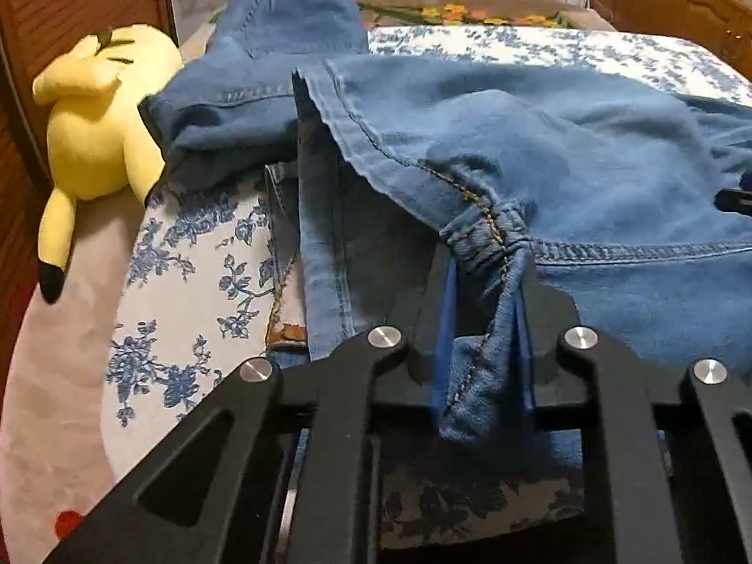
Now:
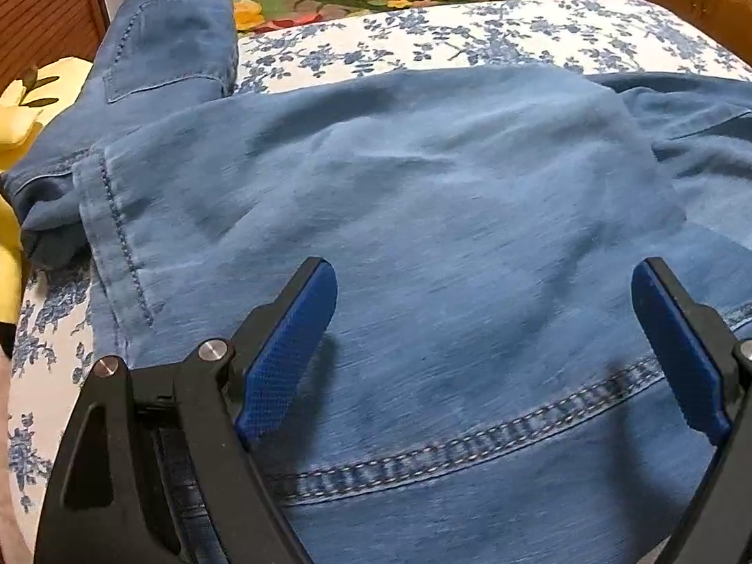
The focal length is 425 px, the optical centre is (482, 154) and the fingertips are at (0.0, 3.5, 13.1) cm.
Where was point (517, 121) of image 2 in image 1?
[620, 113]
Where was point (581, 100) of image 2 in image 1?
[664, 106]
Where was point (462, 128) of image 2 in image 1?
[587, 110]
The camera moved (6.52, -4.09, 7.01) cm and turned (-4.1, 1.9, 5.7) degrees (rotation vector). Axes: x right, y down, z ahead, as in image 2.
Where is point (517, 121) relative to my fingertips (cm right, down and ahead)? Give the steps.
Match in image 1: (620, 113)
Lens distortion: too large to triangulate
Estimated depth ≈ 20.1 cm
Right of the camera = (x − centre x) × depth ÷ focal length = (517 − 482) × 20.1 ÷ 425 = 1.7 cm
Down from the camera = (y − centre y) × depth ÷ focal length = (121 − 154) × 20.1 ÷ 425 = -1.6 cm
From the fingertips = (right, down, depth) − fingertips = (1.7, -1.6, 20.1) − (0.0, 3.5, 13.1) = (1.7, -5.1, 7.0) cm
Between the fingers? no
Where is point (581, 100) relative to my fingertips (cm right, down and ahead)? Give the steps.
Match in image 1: (664, 106)
Lens distortion: too large to triangulate
Estimated depth ≈ 21.6 cm
Right of the camera ≈ 5.2 cm
Down from the camera ≈ -2.8 cm
From the fingertips = (right, down, depth) − fingertips = (5.2, -2.8, 21.6) − (0.0, 3.5, 13.1) = (5.2, -6.3, 8.5) cm
Between the fingers? no
